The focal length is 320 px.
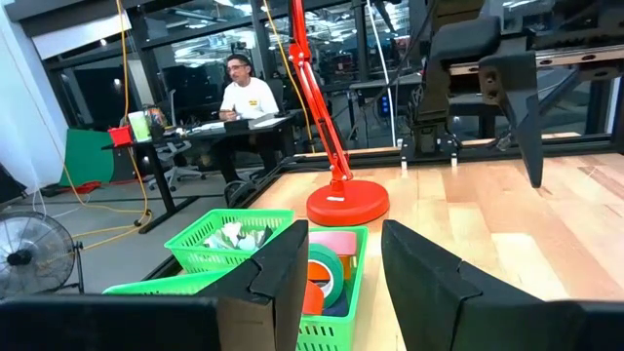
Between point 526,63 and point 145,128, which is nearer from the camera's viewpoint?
point 526,63

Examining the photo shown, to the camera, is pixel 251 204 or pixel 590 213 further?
pixel 251 204

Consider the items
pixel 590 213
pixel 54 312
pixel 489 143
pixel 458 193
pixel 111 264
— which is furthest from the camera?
pixel 111 264

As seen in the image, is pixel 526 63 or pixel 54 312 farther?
pixel 526 63

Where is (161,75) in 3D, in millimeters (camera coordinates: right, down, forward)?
(-1810, -1210, 3694)

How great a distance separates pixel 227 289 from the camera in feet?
0.204

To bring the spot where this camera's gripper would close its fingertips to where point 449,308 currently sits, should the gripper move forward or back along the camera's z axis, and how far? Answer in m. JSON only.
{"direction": "back", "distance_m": 0.051}

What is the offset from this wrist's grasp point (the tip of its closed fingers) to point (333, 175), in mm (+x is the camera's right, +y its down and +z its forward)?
(24, -23, 465)

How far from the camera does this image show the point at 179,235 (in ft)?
1.469

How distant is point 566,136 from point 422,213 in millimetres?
457

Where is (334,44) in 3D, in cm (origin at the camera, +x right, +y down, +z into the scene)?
(20.8, -139.3, 327.3)

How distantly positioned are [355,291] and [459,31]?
0.733ft

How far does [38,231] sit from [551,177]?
2.153 metres

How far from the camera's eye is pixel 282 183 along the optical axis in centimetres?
77.6

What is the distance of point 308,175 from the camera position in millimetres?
792

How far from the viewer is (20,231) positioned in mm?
1578

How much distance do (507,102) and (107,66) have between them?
4.298 meters

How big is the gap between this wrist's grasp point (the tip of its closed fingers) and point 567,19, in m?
0.195

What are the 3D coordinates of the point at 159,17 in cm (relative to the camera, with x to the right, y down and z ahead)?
(-177.6, -184.0, 356.7)

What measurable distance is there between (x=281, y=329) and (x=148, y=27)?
4367 mm

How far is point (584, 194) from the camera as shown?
0.498 meters

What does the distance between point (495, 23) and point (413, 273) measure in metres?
0.190

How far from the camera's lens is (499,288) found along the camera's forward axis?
0.196ft

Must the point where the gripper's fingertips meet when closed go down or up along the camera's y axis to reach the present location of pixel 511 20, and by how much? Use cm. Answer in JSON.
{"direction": "up", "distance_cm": 11.8}

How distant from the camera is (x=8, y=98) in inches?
119.98

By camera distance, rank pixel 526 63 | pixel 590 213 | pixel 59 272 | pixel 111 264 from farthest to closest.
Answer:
pixel 111 264
pixel 59 272
pixel 590 213
pixel 526 63

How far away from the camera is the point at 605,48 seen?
18.5 cm
